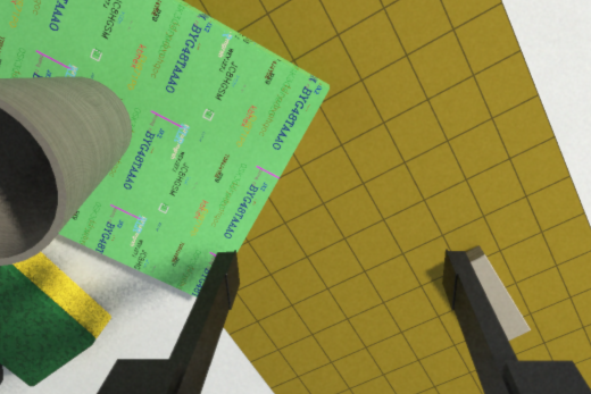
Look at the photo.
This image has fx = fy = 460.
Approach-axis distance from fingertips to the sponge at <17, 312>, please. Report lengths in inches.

About 3 inches.

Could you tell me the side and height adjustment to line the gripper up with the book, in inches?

Left: 4 inches, then up: 3 inches.

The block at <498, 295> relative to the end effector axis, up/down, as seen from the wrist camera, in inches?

Down: 3 inches.

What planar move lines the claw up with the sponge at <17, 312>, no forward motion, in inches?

Left: 7 inches, then down: 3 inches.

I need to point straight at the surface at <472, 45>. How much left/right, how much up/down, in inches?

Right: 3 inches, then up: 3 inches.

